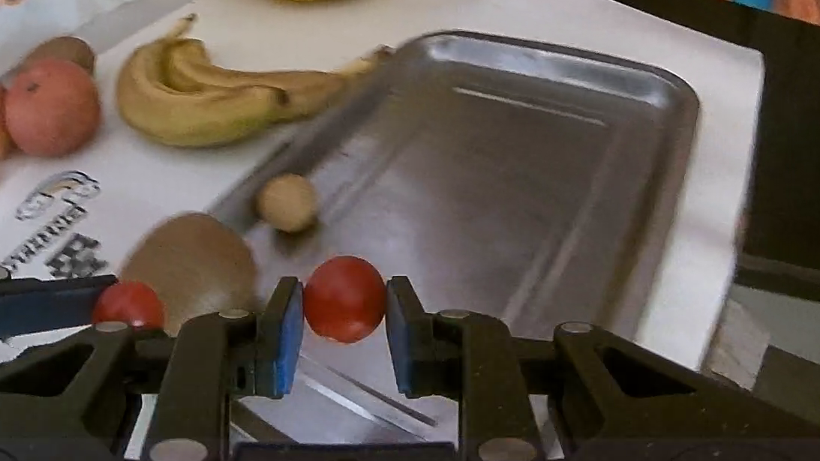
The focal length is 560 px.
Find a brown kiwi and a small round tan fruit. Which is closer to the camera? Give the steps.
Brown kiwi: at (192, 267), depth ≈ 21.3 cm
Small round tan fruit: at (289, 201), depth ≈ 26.7 cm
Depths: 21.3 < 26.7
Answer: brown kiwi
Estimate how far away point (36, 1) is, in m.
0.405
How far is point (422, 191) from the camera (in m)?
0.288
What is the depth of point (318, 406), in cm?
20.3
